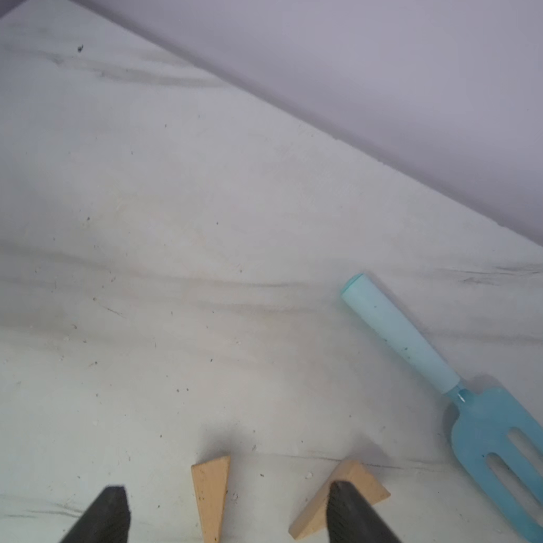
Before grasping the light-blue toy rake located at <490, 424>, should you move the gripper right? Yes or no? yes
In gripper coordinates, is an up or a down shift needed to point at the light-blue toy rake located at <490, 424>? It's down in the gripper's frame.
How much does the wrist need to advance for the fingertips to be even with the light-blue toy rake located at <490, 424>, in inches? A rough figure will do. 5 inches from the fingertips.
